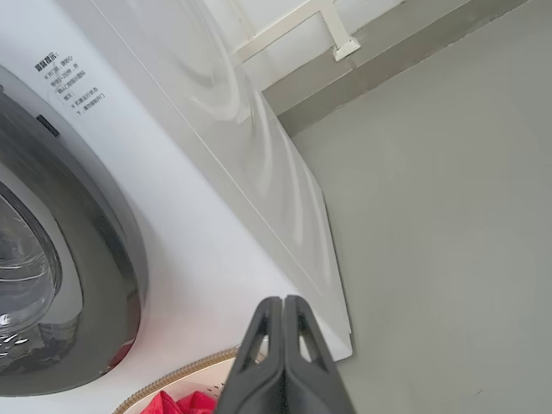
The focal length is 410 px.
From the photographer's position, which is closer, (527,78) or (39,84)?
(39,84)

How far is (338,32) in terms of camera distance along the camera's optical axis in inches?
51.54

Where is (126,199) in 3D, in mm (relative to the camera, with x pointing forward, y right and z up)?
(420, -151, 7)

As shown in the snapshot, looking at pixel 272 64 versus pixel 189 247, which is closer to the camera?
pixel 189 247

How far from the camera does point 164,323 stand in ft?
1.722

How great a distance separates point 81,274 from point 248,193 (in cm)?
20.8

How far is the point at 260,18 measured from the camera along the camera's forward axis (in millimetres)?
1345

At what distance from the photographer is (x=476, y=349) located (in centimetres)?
52.8

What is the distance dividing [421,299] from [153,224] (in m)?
0.431

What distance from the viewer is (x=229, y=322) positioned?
53.1cm

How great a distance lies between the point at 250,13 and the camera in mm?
1338

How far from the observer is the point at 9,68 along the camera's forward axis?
353mm

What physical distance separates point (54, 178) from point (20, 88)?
7.9 cm

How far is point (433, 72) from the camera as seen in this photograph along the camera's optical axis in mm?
1170

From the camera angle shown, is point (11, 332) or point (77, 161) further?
point (11, 332)

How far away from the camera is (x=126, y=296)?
434mm

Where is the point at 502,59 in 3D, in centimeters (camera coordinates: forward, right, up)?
(103.7, 53.6, 34.4)

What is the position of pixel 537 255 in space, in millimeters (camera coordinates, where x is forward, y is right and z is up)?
(590, 379, -69)

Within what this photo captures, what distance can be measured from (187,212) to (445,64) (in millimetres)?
991

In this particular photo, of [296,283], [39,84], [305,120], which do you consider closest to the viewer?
[39,84]

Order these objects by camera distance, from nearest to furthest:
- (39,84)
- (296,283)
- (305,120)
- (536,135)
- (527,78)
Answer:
1. (39,84)
2. (296,283)
3. (536,135)
4. (527,78)
5. (305,120)

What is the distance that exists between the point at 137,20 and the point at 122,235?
0.219 metres

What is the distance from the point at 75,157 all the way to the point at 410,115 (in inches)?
34.66
